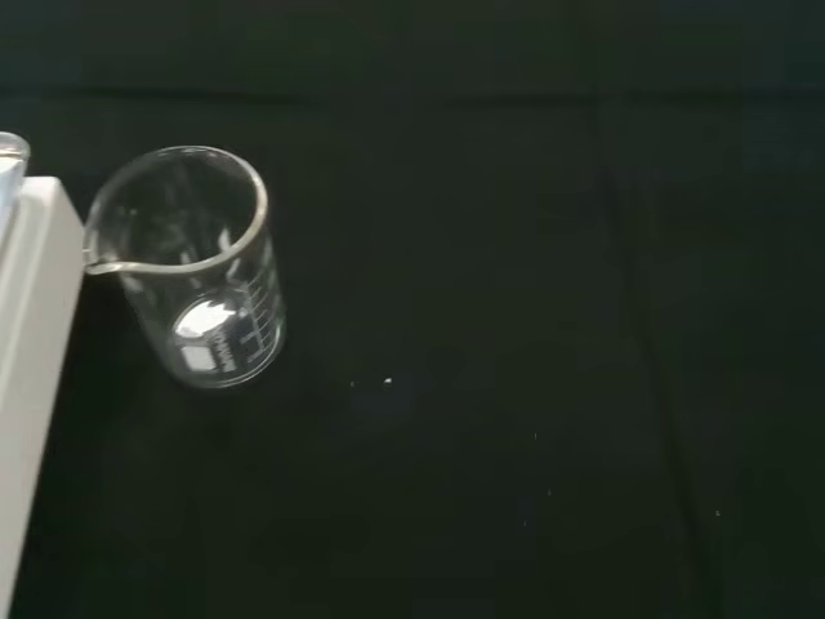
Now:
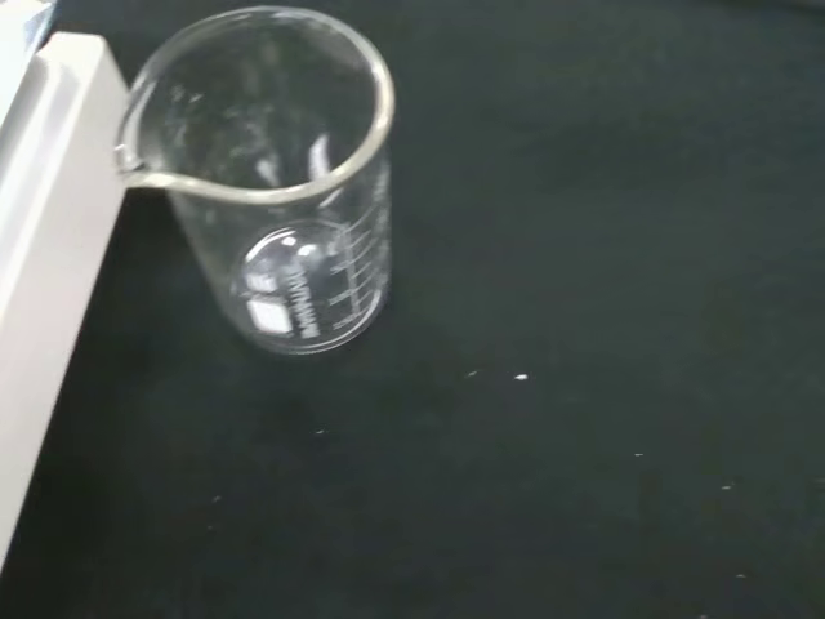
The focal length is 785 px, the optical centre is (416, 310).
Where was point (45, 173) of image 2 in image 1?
[27, 275]
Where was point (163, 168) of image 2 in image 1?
[115, 260]
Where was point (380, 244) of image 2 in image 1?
[273, 296]
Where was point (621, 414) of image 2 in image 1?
[460, 397]
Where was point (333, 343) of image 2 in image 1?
[248, 375]
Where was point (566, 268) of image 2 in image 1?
[414, 303]
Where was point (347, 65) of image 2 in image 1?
[236, 178]
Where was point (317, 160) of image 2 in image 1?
[222, 245]
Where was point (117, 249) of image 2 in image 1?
[78, 329]
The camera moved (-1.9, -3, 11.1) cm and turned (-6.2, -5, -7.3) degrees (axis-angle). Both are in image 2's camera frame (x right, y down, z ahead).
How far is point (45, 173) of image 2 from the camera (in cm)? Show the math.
Same point in image 1: (27, 275)
Lens distortion: small
Corrected for the turn = (27, 275) rotated by (6.2, 5, 7.3) degrees = (117, 148)
Disparity in x = 117 − 45 = 72 px
Pixels from centre = 117 − 416 = -299 px
Depth = (focal length × move right − pixels from centre × move ahead) ÷ disparity = (785 × (-1.9) − (-299) × 11.1) ÷ 72 = (-1491.5 − (-3318.9)) ÷ 72 = 1827.4 ÷ 72 = 25.4 cm
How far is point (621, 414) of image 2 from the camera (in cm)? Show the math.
Same point in image 1: (460, 397)
Lens distortion: small
Corrected for the turn = (460, 397) rotated by (6.2, 5, 7.3) degrees = (523, 321)
Disparity in x = 523 − 621 = -98 px
Pixels from centre = 523 − 416 = 107 px
Depth = (focal length × move right − pixels from centre × move ahead) ÷ disparity = (785 × (-1.9) − 107 × 11.1) ÷ (-98) = (-1491.5 − 1187.7) ÷ (-98) = -2679.2 ÷ (-98) = 27.3 cm
